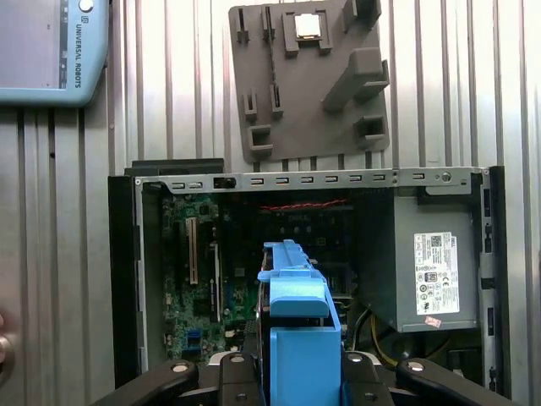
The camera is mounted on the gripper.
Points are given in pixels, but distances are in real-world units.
(1) what is distance between the spot at (94, 79) and the spot at (330, 343)
Reply in plain English.
Solution: About 45.1 cm, straight-line.
(2) what is distance of the spot at (83, 271) to the camera
Reply in plain English.
Solution: 45.5 cm from the camera.
(3) Range to the spot at (213, 170)? Reply in plain English.
Solution: The spot at (213, 170) sits about 31.4 cm away.
(4) How far off is the spot at (213, 170) from the spot at (80, 334)? Reply in plain English.
Solution: That's roughly 32.4 cm.
(5) Does the spot at (327, 55) fall at a range of less than 100 cm from the camera? Return a boolean.
Solution: True
(6) Report the depth value at the spot at (80, 334). Reply in plain English.
Solution: Looks like 45.4 cm.
(7) Who's farther from the camera here, the spot at (94, 79) or the spot at (330, 343)? Reply in plain English.
Solution: The spot at (94, 79) is the more distant one.
